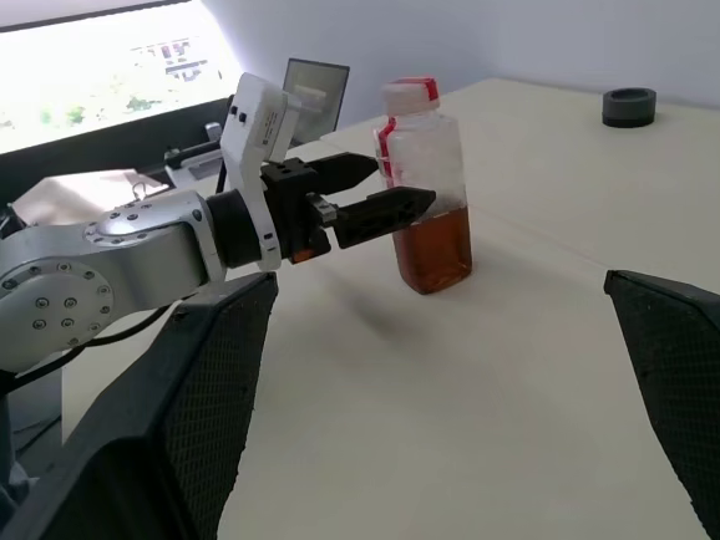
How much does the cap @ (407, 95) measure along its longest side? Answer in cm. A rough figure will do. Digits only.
4
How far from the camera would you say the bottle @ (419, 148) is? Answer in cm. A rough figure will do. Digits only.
33
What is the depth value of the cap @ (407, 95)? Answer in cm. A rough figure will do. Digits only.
32
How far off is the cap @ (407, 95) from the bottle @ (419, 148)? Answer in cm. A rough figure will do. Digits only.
4
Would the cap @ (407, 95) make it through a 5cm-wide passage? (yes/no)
Yes.
